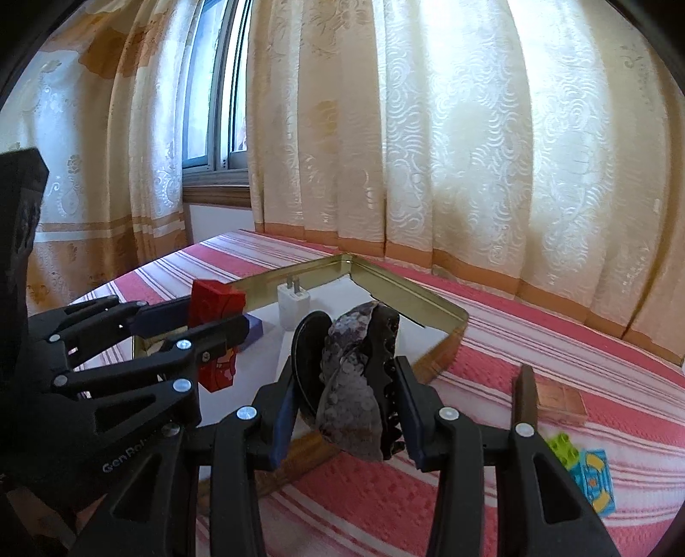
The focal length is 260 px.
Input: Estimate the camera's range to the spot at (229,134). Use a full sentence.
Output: The spot at (229,134) lies at roughly 72.2 cm from the camera.
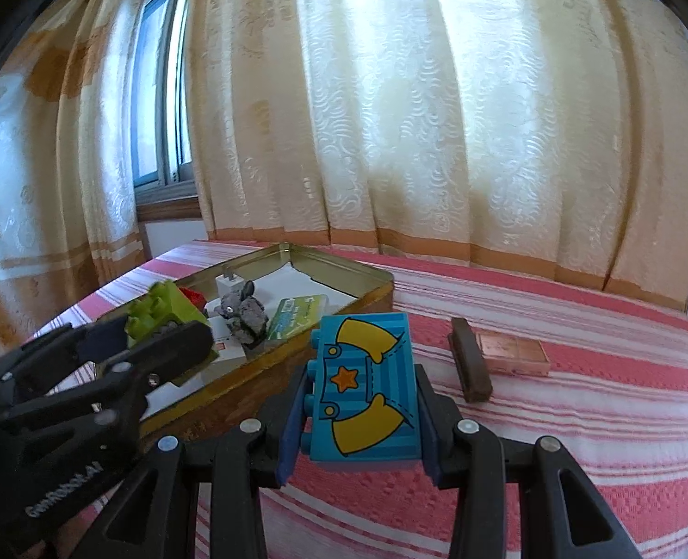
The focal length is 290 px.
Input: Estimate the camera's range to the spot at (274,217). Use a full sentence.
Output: The spot at (274,217) lies at roughly 54.6 cm from the camera.
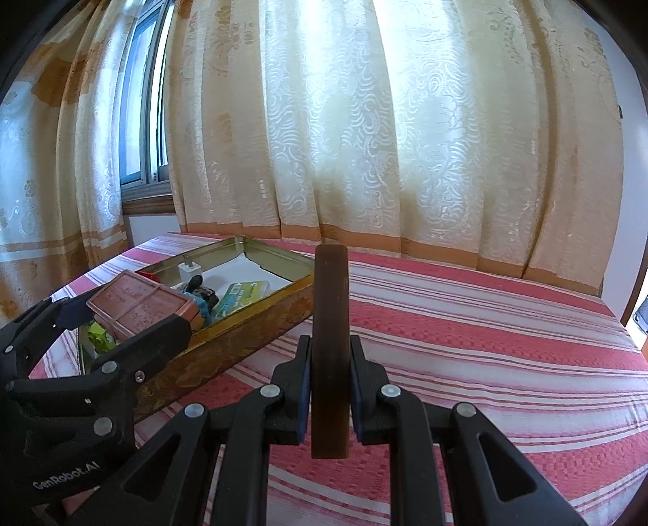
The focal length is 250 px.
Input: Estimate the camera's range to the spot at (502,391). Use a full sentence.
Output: The spot at (502,391) lies at roughly 17.2 cm from the camera.
